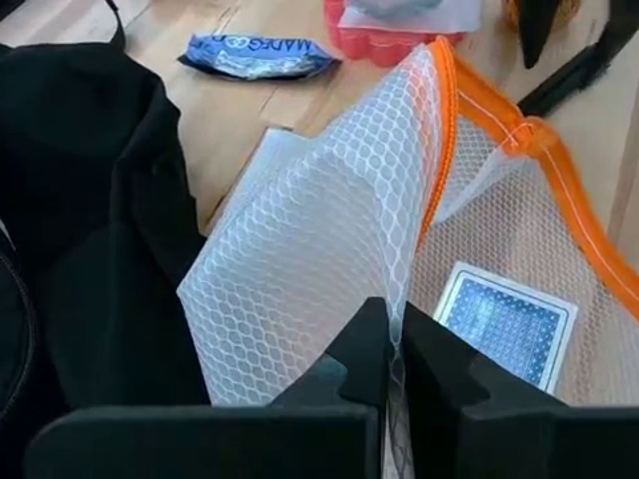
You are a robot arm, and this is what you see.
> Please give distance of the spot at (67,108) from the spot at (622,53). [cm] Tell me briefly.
roughly 39.4 centimeters
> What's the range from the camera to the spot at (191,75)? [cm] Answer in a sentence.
It's roughly 37.6 centimeters from the lens.
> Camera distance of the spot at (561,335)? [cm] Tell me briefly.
About 22.3 centimeters.
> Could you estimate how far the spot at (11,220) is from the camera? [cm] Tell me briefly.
Estimated at 25.7 centimeters.
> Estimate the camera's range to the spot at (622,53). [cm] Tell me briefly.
Roughly 31.6 centimeters.
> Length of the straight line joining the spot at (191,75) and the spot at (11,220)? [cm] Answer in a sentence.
They're about 18.8 centimeters apart.
